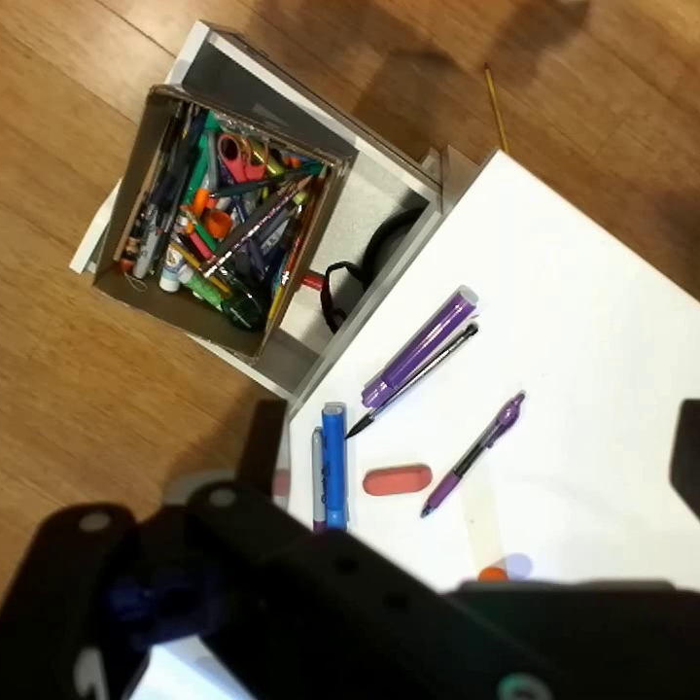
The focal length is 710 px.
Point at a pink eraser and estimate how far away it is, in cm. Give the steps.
Pixel: (397, 479)
Endpoints: (361, 484), (432, 476)
Span in the image = √((432 − 361)² + (484 − 476)²) = 71 px
Physical span ≈ 6.0 cm
Depth = focal length × physical span / span in the image = 710 × 6.0 / 71 = 60.0 cm
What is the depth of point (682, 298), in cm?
51.8
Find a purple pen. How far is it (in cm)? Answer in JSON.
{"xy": [473, 455], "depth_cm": 58.5}
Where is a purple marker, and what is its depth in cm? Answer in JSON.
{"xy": [418, 347], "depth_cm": 54.6}
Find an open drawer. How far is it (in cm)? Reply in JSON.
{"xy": [370, 210], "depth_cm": 92.6}
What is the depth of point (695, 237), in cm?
121.4
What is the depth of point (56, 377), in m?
1.462
